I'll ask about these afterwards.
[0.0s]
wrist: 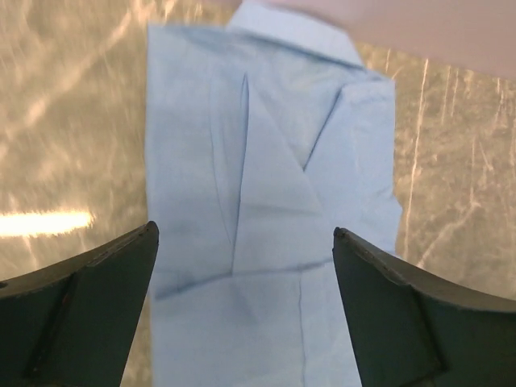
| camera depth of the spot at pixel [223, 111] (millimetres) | 281 |
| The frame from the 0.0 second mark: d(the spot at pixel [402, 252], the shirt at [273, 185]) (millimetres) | 187 |
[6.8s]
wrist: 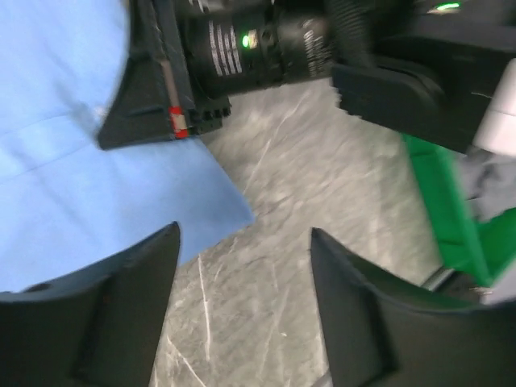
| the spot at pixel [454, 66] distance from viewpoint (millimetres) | 129 |
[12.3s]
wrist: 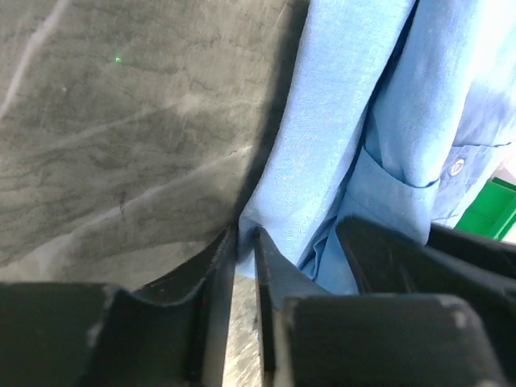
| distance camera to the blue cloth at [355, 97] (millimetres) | 127 |
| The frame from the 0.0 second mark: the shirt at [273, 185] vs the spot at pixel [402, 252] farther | spot at pixel [402, 252] |
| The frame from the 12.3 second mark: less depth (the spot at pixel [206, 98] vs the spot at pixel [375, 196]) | spot at pixel [206, 98] |
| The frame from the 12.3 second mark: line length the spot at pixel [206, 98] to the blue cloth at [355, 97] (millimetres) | 61 |
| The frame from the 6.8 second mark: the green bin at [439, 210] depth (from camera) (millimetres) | 403 |
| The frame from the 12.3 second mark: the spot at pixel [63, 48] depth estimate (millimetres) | 74 |
